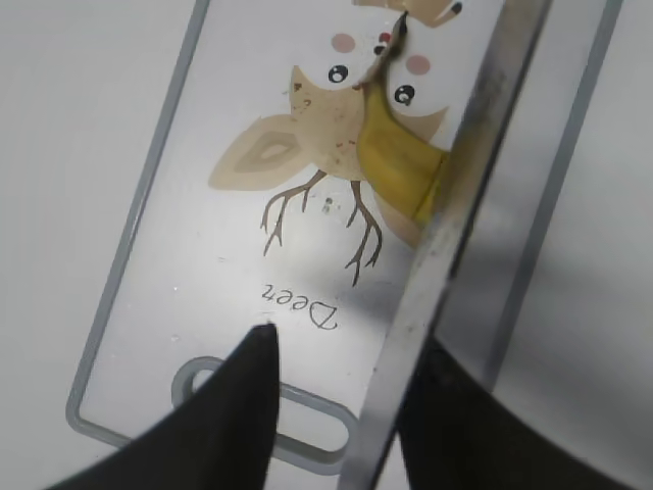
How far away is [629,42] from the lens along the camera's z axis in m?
0.267

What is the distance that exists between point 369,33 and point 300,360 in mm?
183

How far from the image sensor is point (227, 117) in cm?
27.9

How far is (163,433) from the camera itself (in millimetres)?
78

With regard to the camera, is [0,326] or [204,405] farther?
[0,326]

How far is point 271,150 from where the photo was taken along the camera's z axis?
0.277 m

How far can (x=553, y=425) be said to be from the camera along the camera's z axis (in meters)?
0.077

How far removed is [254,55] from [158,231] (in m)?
0.112

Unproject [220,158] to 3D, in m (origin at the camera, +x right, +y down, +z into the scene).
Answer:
(-0.061, -0.039, 0.280)

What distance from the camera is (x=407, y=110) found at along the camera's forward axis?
0.270m

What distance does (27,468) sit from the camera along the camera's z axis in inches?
11.70

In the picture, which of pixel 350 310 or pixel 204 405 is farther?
pixel 350 310

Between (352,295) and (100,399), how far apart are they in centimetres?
15.6

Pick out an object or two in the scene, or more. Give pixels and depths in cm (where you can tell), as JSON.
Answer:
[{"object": "blade", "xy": [459, 204]}, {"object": "banana", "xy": [393, 157], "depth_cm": 24.4}]

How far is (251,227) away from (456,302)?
12.0cm

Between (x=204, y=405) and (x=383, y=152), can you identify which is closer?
(x=204, y=405)

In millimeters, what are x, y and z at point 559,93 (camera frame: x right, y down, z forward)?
(121, -72, 267)

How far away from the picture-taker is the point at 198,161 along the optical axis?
0.922ft
